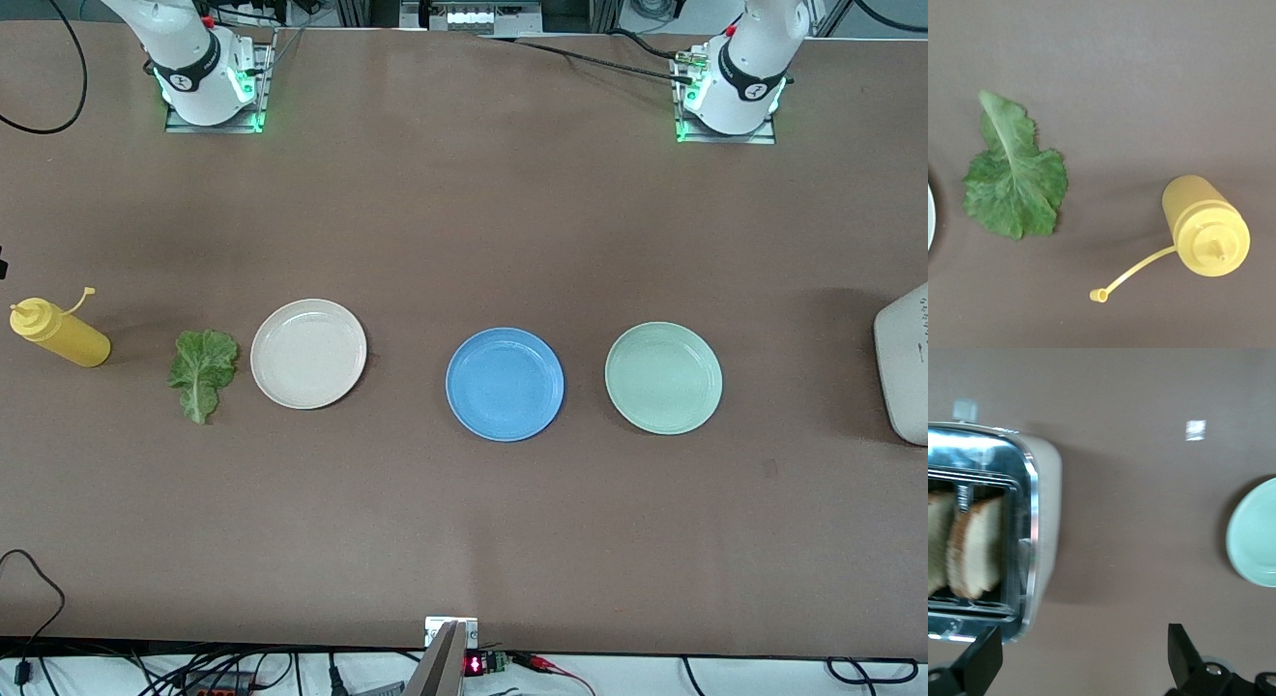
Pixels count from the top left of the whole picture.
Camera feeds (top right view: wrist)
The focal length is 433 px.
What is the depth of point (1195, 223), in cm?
36.0
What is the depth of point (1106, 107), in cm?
49.5
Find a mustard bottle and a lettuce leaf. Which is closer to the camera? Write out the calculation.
Mustard bottle: pixel (1207, 226), depth: about 35.2 cm
Lettuce leaf: pixel (1013, 174), depth: about 48.7 cm
Comparison: 35.2 < 48.7
Answer: mustard bottle
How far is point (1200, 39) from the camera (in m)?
0.48
